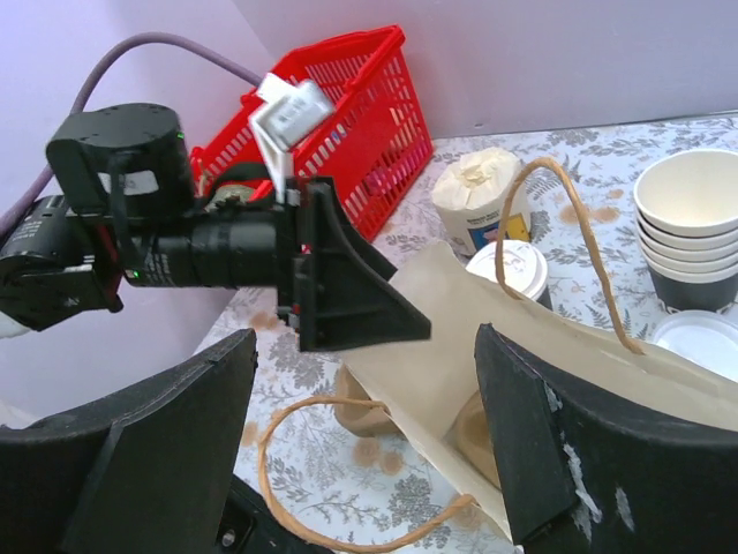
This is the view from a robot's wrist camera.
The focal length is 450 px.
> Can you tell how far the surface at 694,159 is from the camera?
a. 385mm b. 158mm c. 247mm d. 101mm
a. 385mm
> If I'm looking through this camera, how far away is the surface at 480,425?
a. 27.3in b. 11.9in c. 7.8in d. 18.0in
d. 18.0in
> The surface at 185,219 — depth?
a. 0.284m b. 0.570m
a. 0.284m
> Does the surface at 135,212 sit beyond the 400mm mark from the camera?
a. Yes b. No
b. No
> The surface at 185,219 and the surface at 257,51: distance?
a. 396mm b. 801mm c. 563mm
b. 801mm
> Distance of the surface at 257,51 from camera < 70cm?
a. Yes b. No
b. No
